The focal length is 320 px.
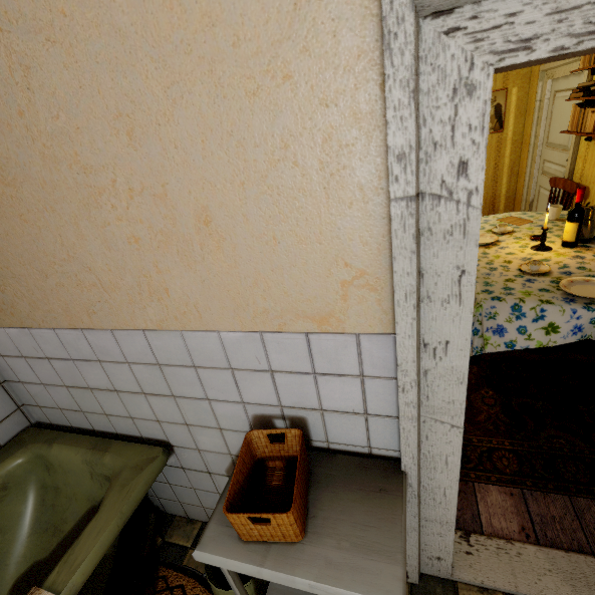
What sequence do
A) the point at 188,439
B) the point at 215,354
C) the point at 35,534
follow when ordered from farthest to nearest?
1. the point at 35,534
2. the point at 188,439
3. the point at 215,354

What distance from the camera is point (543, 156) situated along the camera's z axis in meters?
4.66

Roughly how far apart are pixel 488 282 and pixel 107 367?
2483mm

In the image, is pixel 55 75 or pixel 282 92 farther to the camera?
pixel 55 75

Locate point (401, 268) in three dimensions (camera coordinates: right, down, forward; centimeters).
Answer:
(28, -8, 84)

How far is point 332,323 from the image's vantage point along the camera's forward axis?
1.05 meters

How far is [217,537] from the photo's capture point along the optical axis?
3.69ft

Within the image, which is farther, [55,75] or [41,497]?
[41,497]

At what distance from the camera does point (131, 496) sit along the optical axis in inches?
56.6

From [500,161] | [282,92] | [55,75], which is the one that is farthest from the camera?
[500,161]

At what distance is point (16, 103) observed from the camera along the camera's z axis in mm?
995

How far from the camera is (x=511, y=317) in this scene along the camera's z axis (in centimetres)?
210

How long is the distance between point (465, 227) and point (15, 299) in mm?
1834

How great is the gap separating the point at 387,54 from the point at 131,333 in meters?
1.30

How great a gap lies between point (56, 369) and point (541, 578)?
2.58m

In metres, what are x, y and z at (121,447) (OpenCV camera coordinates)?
(-0.91, 0.78, 1.70)

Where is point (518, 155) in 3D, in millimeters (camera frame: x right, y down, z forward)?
(3821, -2461, 5461)

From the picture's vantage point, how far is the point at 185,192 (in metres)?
0.98

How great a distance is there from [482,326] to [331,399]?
1519mm

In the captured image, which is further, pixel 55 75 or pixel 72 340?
pixel 72 340

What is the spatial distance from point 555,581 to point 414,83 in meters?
2.18

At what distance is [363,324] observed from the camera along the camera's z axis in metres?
1.02

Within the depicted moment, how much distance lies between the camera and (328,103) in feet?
2.48
